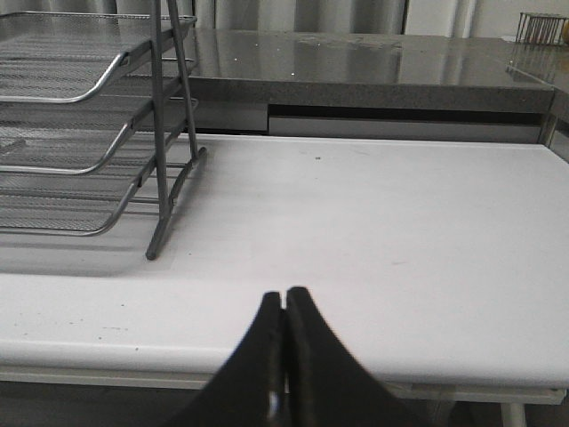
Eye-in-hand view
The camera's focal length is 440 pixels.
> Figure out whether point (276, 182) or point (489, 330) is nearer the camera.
Point (489, 330)
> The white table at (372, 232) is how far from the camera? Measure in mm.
489 mm
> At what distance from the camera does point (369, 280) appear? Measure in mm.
413 mm
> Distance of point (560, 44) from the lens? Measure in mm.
1122 mm
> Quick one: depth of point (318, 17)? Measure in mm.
1255 mm
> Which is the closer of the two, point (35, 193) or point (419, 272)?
Point (419, 272)
